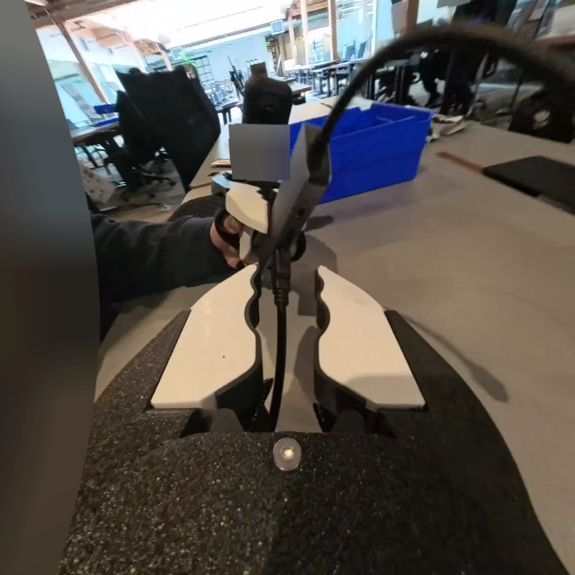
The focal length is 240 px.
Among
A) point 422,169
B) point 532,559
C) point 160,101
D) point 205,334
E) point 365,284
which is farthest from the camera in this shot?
point 160,101

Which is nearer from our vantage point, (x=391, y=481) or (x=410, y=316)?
(x=391, y=481)

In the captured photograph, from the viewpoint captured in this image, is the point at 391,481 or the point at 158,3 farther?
the point at 158,3

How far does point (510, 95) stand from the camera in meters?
3.402

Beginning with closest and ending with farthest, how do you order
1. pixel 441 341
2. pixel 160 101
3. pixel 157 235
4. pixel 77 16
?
1. pixel 441 341
2. pixel 157 235
3. pixel 160 101
4. pixel 77 16

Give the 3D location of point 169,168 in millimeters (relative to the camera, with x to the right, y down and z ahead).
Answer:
(-1911, -1921, 3903)

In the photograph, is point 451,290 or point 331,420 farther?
point 451,290

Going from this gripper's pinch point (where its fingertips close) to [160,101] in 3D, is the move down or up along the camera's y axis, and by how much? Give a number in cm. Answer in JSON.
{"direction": "up", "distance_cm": 79.3}

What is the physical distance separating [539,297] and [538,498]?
0.538 feet

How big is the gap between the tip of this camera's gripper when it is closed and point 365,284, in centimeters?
15.6

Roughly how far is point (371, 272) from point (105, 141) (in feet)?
13.432

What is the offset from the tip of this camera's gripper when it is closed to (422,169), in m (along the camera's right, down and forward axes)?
(0.262, -0.217, 0.324)

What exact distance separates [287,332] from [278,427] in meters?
0.087

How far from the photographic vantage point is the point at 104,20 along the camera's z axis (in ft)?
15.839

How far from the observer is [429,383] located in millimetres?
66

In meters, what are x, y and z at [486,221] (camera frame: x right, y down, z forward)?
(0.258, -0.085, 0.313)

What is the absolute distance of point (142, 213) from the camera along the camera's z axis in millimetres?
2745

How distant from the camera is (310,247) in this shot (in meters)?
0.346

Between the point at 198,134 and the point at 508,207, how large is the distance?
128.4cm

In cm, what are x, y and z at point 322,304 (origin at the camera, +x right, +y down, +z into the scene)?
(1.4, 0.7, 10.0)

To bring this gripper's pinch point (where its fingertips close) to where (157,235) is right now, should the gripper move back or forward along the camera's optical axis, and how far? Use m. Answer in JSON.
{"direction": "forward", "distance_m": 0.176}

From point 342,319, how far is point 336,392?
1.10 inches

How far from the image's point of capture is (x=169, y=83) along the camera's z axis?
109.6cm

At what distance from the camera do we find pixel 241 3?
192.77 inches

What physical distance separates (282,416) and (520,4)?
5.719m

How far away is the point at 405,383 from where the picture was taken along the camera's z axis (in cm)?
6.6

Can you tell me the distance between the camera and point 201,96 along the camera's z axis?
1254 mm
